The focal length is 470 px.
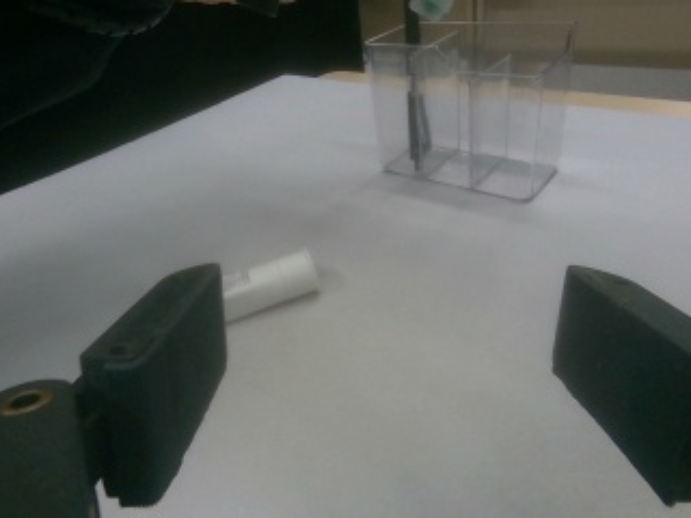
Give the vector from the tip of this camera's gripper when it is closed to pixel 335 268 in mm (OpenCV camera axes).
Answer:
(-15, 0, 183)

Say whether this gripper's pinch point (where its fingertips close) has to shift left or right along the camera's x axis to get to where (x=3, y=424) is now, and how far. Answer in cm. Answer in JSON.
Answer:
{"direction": "left", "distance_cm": 5.0}

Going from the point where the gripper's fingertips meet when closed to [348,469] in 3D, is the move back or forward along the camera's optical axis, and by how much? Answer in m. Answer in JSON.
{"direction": "forward", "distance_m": 0.075}

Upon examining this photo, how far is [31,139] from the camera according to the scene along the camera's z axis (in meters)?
1.03

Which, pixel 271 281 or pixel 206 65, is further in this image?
pixel 206 65

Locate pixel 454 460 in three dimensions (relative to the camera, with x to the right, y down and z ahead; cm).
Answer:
(4.3, 7.9, 18.3)

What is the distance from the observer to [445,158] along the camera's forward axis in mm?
343

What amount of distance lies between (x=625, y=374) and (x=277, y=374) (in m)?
0.18

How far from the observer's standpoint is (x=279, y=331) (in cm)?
25.6

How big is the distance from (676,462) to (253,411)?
0.587 feet

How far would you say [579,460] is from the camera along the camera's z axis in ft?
0.58

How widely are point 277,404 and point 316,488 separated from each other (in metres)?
0.05

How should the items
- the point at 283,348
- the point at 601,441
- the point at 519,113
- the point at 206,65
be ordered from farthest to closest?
the point at 206,65 → the point at 519,113 → the point at 283,348 → the point at 601,441

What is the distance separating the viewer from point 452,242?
11.73 inches

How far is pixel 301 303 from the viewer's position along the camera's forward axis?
273 millimetres

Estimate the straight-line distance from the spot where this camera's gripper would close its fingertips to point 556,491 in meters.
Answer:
0.12

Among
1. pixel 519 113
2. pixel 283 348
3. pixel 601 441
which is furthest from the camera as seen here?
pixel 519 113

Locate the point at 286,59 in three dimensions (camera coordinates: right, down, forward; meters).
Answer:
(-0.186, -0.626, 1.466)

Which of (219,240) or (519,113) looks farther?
(219,240)

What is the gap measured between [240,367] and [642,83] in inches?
69.55

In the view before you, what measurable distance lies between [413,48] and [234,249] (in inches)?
7.14

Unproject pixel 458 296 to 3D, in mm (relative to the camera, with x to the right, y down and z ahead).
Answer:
(62, 21, 257)

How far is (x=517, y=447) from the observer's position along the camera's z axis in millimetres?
184

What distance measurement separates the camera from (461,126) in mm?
320

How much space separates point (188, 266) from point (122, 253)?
0.07m

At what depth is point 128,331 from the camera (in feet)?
0.23

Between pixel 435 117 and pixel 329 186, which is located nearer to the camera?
pixel 435 117
